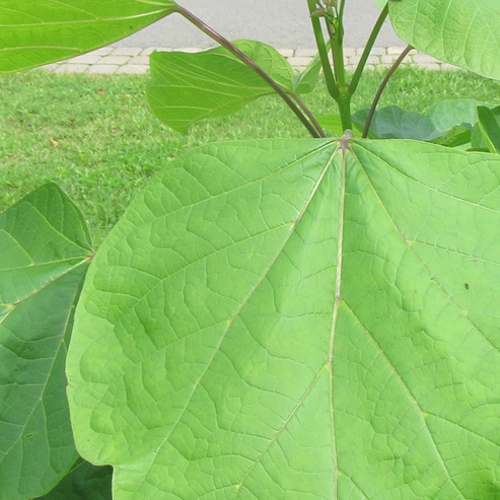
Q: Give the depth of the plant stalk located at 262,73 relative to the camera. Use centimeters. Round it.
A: That's 69 cm.
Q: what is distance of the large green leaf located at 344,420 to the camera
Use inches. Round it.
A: The camera is 24 in from the large green leaf located at 344,420.
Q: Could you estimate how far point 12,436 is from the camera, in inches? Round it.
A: About 27 in.
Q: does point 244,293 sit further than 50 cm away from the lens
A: yes
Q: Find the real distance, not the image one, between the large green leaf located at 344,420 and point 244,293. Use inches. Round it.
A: Best guess: 3 in.
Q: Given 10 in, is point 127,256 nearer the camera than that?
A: no
